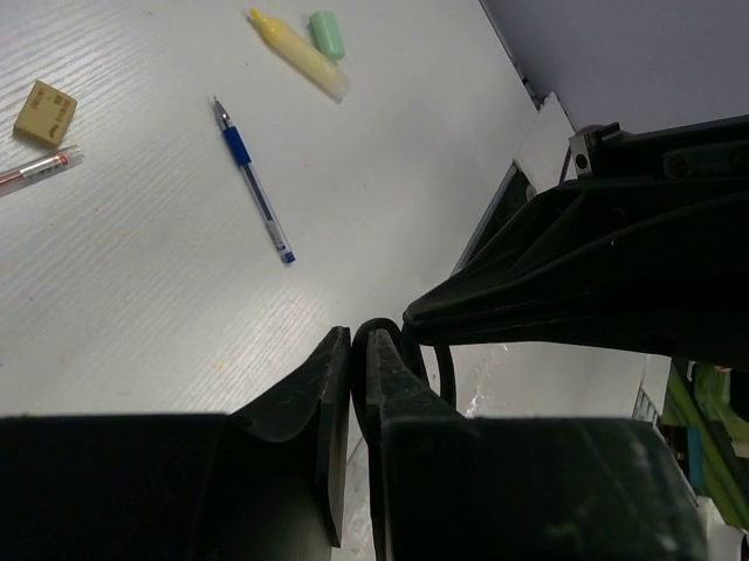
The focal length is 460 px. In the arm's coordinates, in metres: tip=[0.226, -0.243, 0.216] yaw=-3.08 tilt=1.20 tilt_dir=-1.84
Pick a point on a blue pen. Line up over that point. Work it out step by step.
Blue pen: pixel (229, 131)
Going straight down, the gripper lands at: (170, 357)
Error right in the picture ≈ 0.026 m
Error up in the picture ≈ 0.170 m
Picture right, in the arm's axes = (cos(yaw), sin(yaw)) = (cos(-3.08), sin(-3.08)) = (-0.998, -0.062)
Picture up, in the arm's axes = (-sin(yaw), cos(yaw)) = (0.062, -0.998)
Move = error right × picture right + error up × picture up = 0.026 × (-0.998, -0.062) + 0.170 × (0.062, -0.998) = (-0.015, -0.171) m
New position = tip + move = (0.226, -0.243) + (-0.015, -0.171) = (0.211, -0.414) m
Distance to move = √((-0.015)² + (-0.171)²) = 0.172 m
Lined up to begin with (within 0.02 m)? 0.172 ≥ 0.02, so no
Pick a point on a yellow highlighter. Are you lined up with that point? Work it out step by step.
Yellow highlighter: pixel (279, 35)
Going straight down, the gripper lands at: (170, 357)
Error right in the picture ≈ 0.061 m
Error up in the picture ≈ 0.268 m
Picture right, in the arm's axes = (cos(yaw), sin(yaw)) = (cos(-3.08), sin(-3.08)) = (-0.998, -0.062)
Picture up, in the arm's axes = (-sin(yaw), cos(yaw)) = (0.062, -0.998)
Move = error right × picture right + error up × picture up = 0.061 × (-0.998, -0.062) + 0.268 × (0.062, -0.998) = (-0.044, -0.271) m
New position = tip + move = (0.226, -0.243) + (-0.044, -0.271) = (0.182, -0.514) m
Distance to move = √((-0.044)² + (-0.271)²) = 0.275 m
Lined up (within 0.02 m)? 0.275 ≥ 0.02, so no
